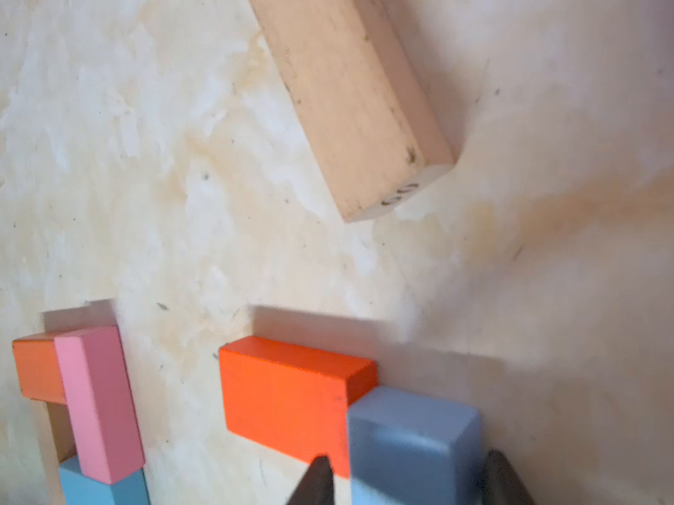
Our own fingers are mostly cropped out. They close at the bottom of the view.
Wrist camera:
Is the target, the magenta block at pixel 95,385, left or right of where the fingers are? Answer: The answer is left.
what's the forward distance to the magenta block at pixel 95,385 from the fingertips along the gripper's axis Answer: Approx. 3 inches.
